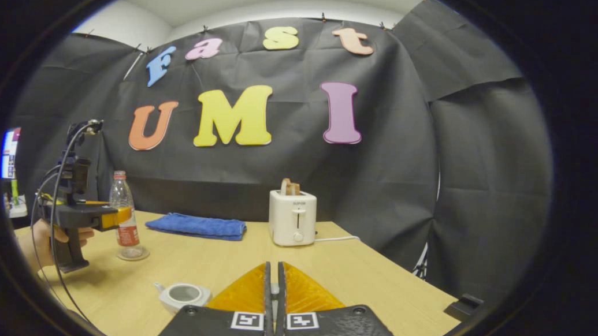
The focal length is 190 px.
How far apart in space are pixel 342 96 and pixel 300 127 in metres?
0.252

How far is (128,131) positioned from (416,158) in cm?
140.3

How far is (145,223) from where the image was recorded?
0.494 m

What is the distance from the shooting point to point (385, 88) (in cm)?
76.4

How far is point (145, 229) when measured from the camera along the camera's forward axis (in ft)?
1.587

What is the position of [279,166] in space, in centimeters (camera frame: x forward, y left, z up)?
(77.1, 7.8, 0.9)

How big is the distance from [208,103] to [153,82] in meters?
0.467

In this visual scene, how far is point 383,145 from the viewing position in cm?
76.3

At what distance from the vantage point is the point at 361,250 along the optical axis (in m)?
0.491

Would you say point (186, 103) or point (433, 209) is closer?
point (433, 209)

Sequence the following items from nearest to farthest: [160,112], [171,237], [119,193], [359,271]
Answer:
[119,193] < [359,271] < [171,237] < [160,112]

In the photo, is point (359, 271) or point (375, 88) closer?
point (359, 271)

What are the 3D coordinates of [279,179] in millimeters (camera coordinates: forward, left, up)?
(775, 77, -53)

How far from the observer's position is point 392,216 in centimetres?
73.3

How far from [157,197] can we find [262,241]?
0.610 m

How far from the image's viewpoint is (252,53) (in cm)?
81.5

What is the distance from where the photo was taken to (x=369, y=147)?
2.553 ft

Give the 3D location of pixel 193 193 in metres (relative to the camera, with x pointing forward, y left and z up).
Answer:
(0.746, 0.463, -0.115)

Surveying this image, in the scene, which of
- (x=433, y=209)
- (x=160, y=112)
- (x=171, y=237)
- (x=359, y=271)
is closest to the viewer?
(x=359, y=271)

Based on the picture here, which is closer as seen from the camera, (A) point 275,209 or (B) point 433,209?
(A) point 275,209

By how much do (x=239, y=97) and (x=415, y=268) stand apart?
1.201 meters

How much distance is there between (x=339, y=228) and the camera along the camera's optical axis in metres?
0.742

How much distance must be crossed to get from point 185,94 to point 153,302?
0.986 m
